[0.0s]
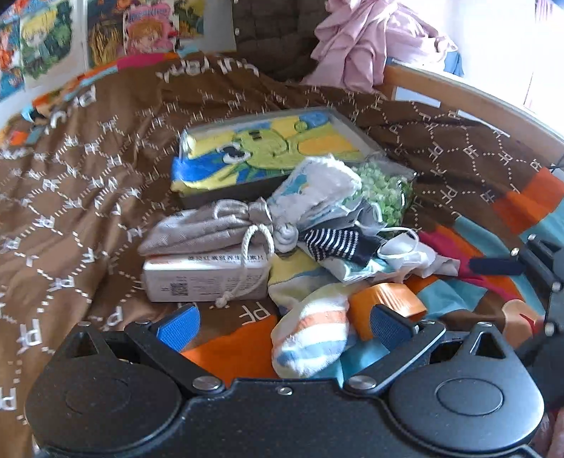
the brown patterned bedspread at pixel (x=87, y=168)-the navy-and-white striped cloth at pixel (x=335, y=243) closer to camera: the navy-and-white striped cloth
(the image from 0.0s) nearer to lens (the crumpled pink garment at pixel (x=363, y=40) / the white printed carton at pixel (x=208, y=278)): the white printed carton
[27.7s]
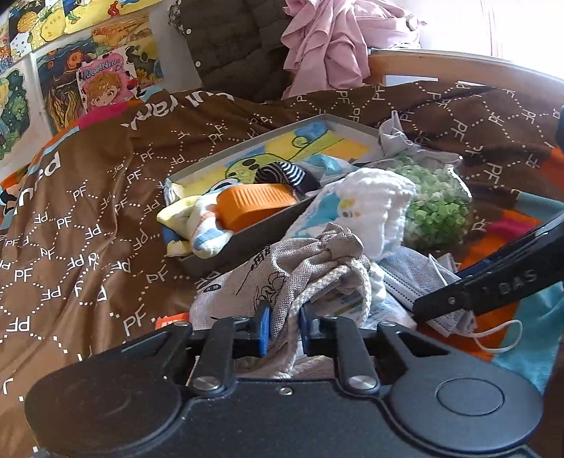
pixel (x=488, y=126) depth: 308 mm
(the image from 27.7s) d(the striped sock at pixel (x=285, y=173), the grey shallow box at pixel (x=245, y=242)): 101 mm
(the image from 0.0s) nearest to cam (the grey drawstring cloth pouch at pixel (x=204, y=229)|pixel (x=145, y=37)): the grey drawstring cloth pouch at pixel (x=204, y=229)
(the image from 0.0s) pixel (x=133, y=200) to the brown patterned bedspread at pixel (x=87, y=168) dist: 175 mm
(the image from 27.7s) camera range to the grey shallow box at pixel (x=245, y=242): 292 mm
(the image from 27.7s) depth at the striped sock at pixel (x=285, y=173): 326 mm
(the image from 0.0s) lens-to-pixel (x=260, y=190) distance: 406 mm
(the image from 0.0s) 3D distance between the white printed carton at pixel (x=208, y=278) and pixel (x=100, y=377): 204 mm
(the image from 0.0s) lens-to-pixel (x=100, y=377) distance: 50 mm
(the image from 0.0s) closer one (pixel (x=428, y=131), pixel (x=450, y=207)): pixel (x=450, y=207)
